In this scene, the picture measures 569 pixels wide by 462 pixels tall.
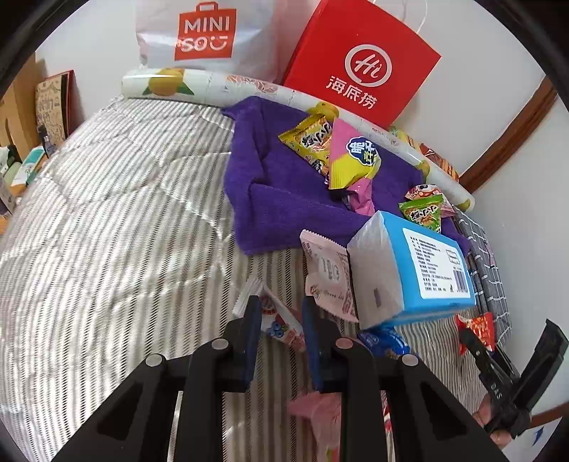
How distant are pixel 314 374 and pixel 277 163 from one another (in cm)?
22.2

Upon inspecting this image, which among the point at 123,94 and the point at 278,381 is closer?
the point at 278,381

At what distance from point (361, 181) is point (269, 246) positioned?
116mm

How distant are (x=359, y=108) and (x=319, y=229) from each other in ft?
0.985

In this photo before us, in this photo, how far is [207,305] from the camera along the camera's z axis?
0.139 meters

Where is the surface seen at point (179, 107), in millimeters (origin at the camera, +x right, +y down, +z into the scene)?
(-150, -209, 252)

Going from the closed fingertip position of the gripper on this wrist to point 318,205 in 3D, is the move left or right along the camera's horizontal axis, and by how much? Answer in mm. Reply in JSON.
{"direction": "right", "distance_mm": 31}

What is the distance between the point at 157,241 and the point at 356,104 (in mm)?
386

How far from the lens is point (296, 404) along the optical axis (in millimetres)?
109

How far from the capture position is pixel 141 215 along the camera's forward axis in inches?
6.01

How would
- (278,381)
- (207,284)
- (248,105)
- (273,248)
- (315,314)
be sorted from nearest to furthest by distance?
(315,314) → (278,381) → (207,284) → (273,248) → (248,105)

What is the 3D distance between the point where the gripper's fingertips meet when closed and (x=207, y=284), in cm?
5.4

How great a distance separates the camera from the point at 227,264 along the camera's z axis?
160 millimetres

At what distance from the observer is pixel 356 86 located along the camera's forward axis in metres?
0.289

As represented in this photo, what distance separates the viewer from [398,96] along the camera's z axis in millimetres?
291

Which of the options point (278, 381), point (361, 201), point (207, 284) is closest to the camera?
point (278, 381)

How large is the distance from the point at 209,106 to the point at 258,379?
1.170 ft

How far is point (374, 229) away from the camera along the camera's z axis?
0.174 metres

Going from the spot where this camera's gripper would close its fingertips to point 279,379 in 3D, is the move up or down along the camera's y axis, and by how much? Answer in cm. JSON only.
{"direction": "down", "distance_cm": 5.4}

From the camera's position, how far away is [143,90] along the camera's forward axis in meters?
0.217

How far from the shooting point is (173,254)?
14.8cm

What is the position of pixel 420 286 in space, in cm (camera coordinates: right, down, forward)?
(10.7, 3.0, 14.0)

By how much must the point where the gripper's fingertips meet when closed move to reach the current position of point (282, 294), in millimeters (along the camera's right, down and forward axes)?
(2, 1, 33)

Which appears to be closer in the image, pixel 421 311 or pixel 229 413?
pixel 229 413

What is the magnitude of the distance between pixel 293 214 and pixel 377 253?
75 millimetres

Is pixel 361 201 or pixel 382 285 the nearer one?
pixel 382 285

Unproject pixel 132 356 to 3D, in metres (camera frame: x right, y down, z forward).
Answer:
(-0.093, 0.069, 0.101)
